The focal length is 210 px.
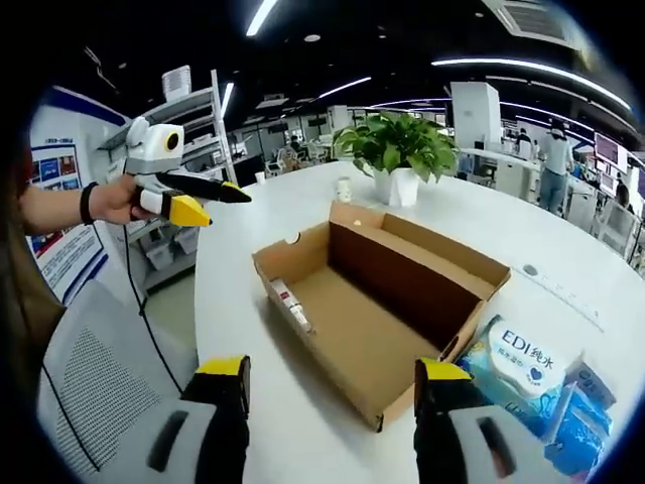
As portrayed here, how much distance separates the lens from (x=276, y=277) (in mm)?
359

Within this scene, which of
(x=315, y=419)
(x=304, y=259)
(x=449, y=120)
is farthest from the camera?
(x=449, y=120)

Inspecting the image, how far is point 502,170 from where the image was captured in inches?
79.02

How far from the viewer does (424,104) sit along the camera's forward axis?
4274mm

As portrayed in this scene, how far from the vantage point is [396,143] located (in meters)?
0.511

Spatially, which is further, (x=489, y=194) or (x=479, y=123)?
(x=479, y=123)

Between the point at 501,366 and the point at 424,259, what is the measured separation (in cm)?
23.4

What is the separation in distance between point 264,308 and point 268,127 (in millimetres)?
6326

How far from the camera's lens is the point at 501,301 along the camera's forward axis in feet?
0.867

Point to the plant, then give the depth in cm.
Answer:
(398, 151), 48.0 cm

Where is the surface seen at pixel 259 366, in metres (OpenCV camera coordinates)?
(-0.097, 0.141, 0.246)

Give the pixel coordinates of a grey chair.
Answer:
(91, 373)

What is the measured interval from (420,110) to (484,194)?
5.741 meters

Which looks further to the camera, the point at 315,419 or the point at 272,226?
the point at 272,226

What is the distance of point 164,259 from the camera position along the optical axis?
5.892ft

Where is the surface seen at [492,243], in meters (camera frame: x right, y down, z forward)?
(0.380, -0.040, 0.401)

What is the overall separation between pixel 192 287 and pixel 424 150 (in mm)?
2109

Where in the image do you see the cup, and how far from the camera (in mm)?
(345, 189), 699 mm

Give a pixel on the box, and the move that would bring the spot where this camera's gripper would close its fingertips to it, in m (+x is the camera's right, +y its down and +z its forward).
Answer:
[373,292], offset (0.054, -0.004, 0.204)

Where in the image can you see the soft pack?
[524,368]

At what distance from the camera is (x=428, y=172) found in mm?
538

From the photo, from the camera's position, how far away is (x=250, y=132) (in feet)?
16.194
